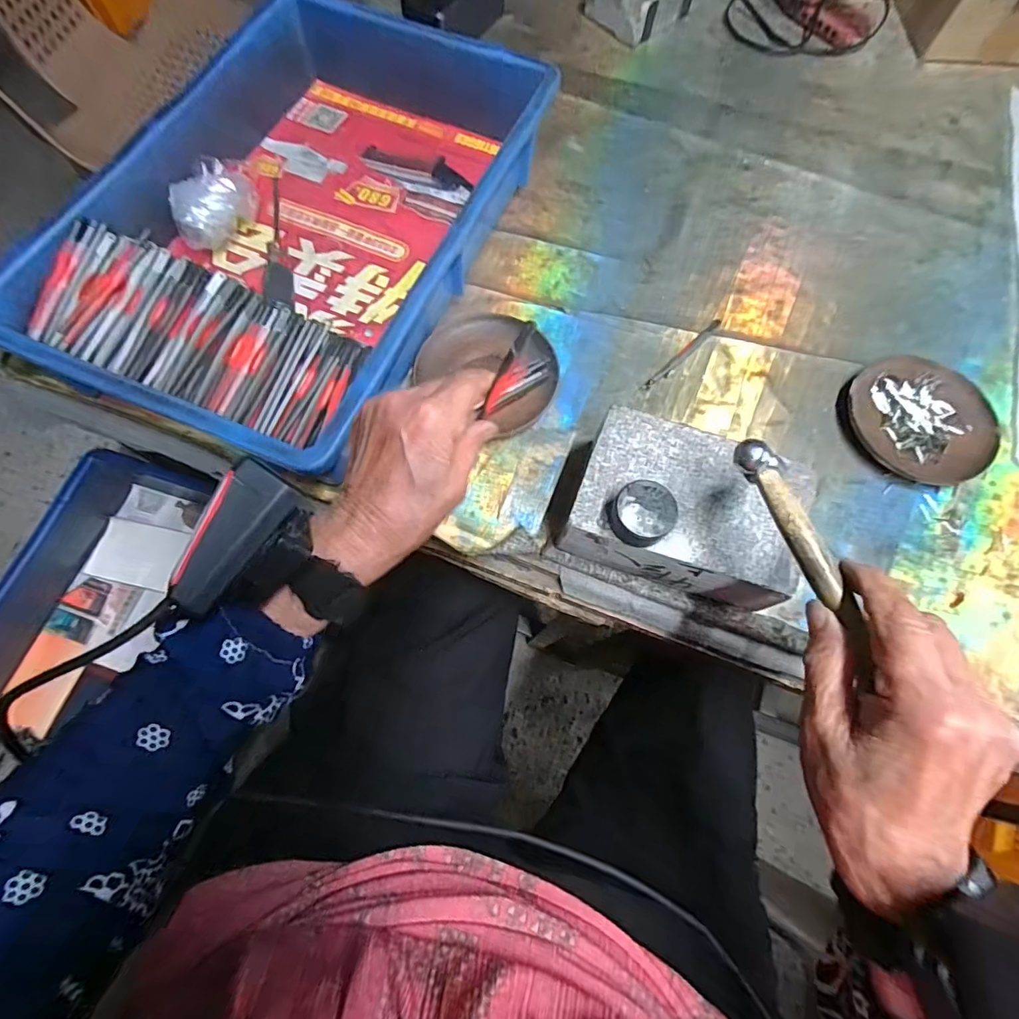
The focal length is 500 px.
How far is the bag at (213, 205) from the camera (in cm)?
43.5
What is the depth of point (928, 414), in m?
0.408
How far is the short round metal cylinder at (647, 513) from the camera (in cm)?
31.4
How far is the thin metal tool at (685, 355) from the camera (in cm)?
43.5
